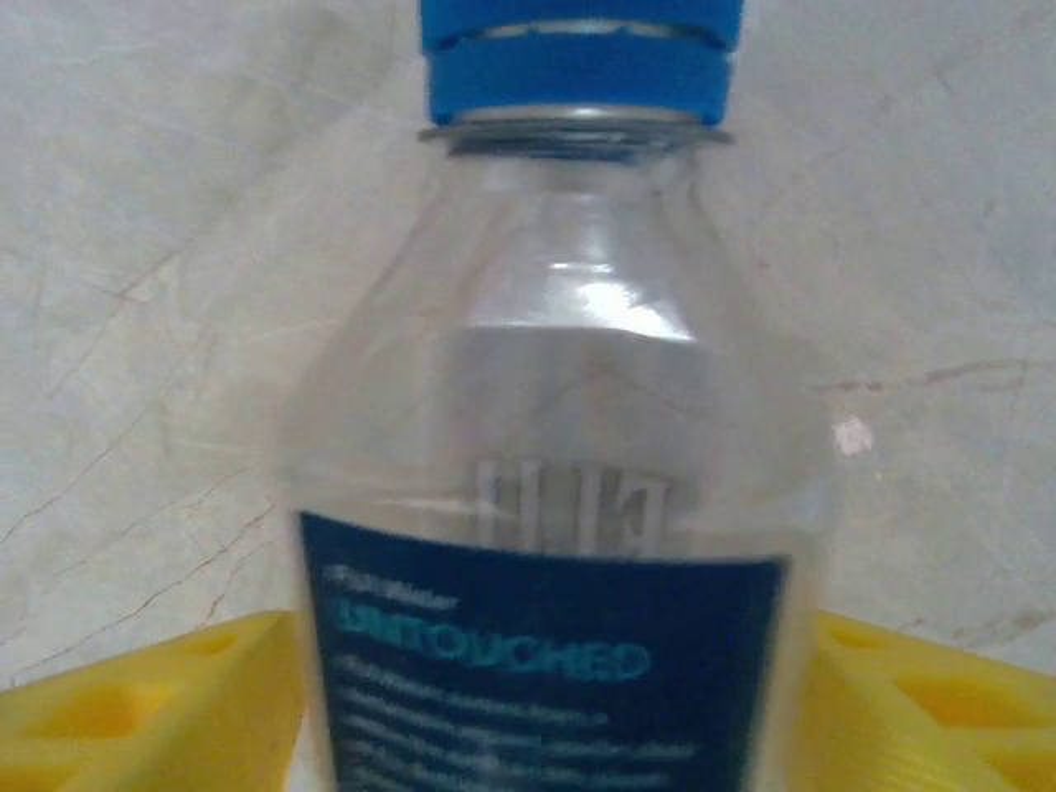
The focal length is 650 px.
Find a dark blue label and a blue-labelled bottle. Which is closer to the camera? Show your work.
Dark blue label: pixel (485, 669), depth ~ 5.9 cm
Blue-labelled bottle: pixel (555, 461), depth ~ 8.7 cm
Depths: 5.9 < 8.7
Closer: dark blue label
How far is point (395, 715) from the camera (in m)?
0.065
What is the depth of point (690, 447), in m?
0.092
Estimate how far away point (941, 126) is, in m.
0.085
